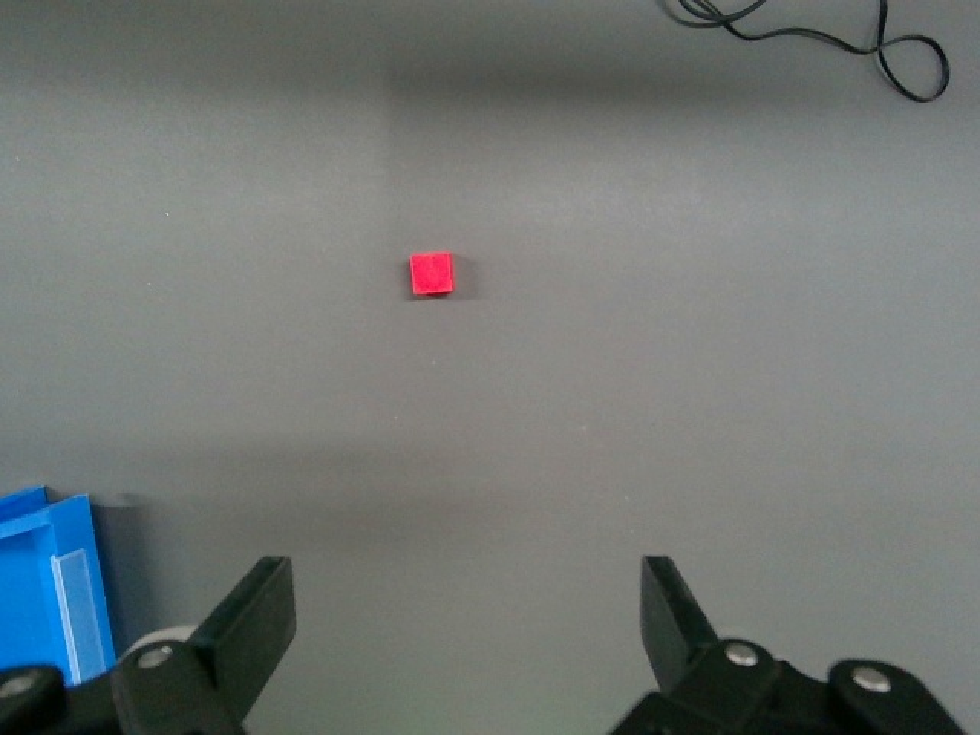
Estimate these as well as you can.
the red cube at 434,271 width estimate: 4.3 centimetres
camera-to-red cube at 434,271 distance: 56.6 centimetres
